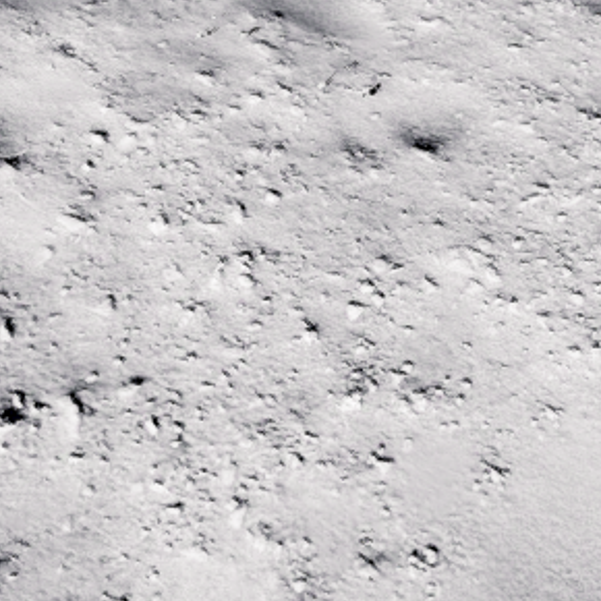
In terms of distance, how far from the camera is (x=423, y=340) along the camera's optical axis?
115 inches

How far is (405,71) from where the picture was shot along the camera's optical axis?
152 inches

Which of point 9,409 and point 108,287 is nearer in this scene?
point 9,409

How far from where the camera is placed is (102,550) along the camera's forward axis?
8.24 feet

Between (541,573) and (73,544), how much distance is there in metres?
1.65

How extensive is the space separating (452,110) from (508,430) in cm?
192

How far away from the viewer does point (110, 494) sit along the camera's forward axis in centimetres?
261

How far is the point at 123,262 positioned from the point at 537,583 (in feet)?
7.08

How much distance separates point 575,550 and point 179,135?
268 cm

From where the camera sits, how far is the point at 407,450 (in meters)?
2.67

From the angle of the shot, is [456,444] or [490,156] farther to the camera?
[490,156]

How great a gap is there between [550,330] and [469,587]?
1.16m

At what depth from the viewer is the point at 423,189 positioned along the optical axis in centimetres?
337

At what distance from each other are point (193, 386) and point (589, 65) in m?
3.14

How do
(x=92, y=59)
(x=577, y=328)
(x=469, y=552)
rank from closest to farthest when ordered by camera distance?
(x=469, y=552), (x=577, y=328), (x=92, y=59)

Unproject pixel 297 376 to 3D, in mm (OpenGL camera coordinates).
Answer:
(10, -304, -2839)

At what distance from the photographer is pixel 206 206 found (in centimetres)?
331

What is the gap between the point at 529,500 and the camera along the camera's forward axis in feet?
8.36

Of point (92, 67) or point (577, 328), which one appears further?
point (92, 67)

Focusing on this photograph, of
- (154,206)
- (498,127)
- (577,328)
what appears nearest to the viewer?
(577,328)

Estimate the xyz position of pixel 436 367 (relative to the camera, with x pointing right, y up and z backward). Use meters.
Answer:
(0.60, -0.29, -2.85)

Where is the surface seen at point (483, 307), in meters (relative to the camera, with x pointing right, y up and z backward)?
(0.86, -0.03, -3.00)

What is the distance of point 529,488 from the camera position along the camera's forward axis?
2.57 meters
